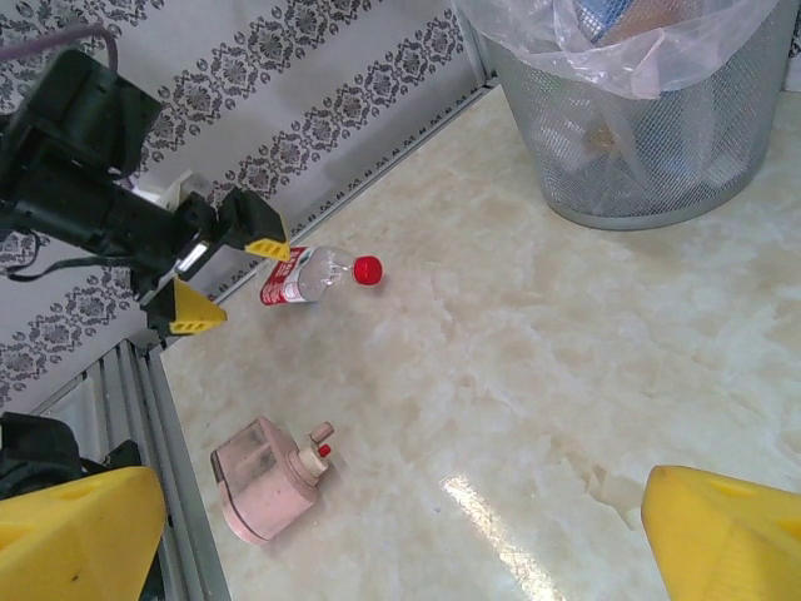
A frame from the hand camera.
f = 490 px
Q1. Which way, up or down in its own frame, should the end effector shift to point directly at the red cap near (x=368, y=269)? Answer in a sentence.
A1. Move the gripper down.

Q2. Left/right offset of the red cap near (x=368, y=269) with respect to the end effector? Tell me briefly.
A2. 3.3 cm to the left, roughly.

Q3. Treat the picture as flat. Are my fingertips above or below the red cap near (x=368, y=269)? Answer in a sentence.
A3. The fingertips appear below the red cap near (x=368, y=269) in the picture.

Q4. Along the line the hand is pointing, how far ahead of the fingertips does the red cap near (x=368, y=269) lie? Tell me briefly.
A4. Around 42.6 cm forward.

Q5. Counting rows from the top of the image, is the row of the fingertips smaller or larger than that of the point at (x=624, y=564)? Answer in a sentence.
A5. The row number is smaller for the fingertips.

